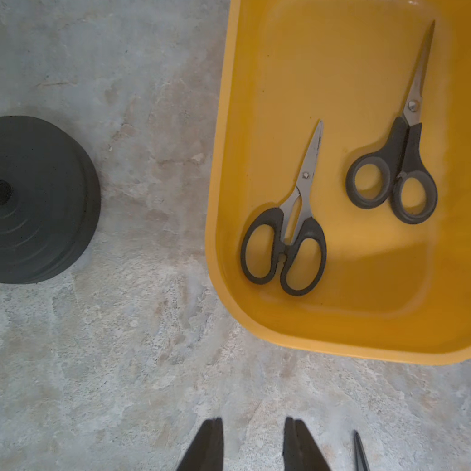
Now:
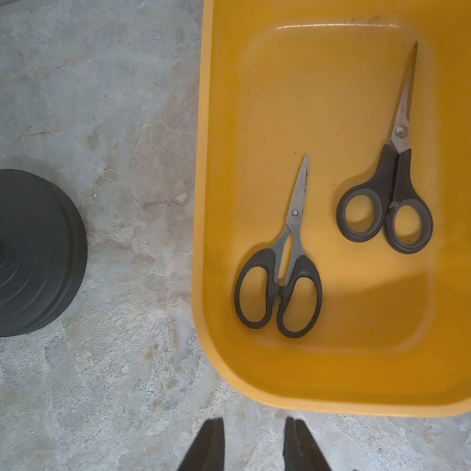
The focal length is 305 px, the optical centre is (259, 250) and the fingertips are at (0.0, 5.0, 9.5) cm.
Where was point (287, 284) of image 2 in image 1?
[293, 243]
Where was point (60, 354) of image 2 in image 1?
[68, 305]
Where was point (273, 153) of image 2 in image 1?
[290, 119]
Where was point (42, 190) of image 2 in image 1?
[58, 136]
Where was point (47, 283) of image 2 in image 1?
[59, 231]
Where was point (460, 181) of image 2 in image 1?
[470, 155]
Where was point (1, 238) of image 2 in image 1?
[15, 182]
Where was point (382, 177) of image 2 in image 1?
[392, 147]
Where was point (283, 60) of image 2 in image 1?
[304, 28]
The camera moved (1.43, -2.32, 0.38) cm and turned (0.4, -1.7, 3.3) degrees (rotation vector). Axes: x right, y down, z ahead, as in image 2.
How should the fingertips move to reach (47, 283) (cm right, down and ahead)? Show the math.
In image 1: (59, 231)
Lens distortion: small, but non-square pixels can throw off triangulation
Depth ≈ 20.1 cm
Right of the camera ≈ -14.0 cm
Down from the camera ≈ 2.0 cm
Offset = (right, down, depth) - fingertips = (-14.0, 2.0, 20.1) - (0.0, 5.0, 9.5) = (-14.0, -3.0, 10.6) cm
If I closed now, would that point be between the fingertips? no
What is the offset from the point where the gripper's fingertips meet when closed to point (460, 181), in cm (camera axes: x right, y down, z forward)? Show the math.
In image 1: (470, 155)
Lens distortion: small
Corrected for the turn = (470, 155) rotated by (-0.4, 1.7, -3.3) degrees = (477, 143)
Disparity in y = 143 - 181 = -38 px
Pixels from centre = 143 - 250 = -107 px
Depth = (focal length * move down - pixels from centre * move ahead) / disparity = (305 * (-2.32) - (-107) * 0.38) / (-38) = (-707.6 - (-40.66)) / (-38) = -666.94 / (-38) = 17.6 cm
Right of the camera ≈ 11.6 cm
Down from the camera ≈ -3.8 cm
Offset = (right, down, depth) - fingertips = (11.6, -3.8, 17.6) - (0.0, 5.0, 9.5) = (11.6, -8.8, 8.1) cm
If I closed now, would that point be between the fingertips? no
